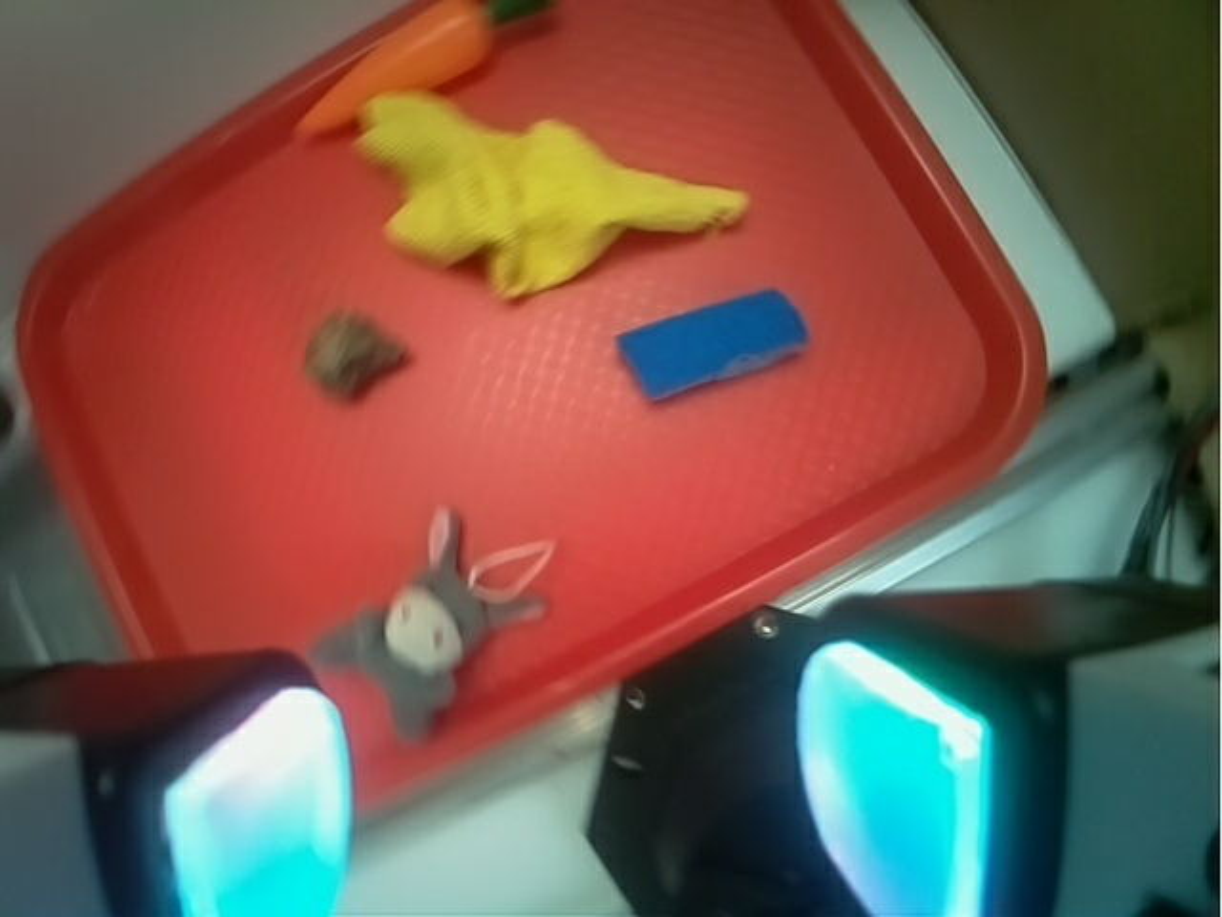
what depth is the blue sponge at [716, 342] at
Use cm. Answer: 25.0 centimetres
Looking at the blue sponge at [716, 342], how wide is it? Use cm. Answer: 2.9 centimetres
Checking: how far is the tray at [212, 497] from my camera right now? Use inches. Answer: 11.4 inches
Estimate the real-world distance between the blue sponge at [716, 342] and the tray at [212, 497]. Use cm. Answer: 23.8 centimetres
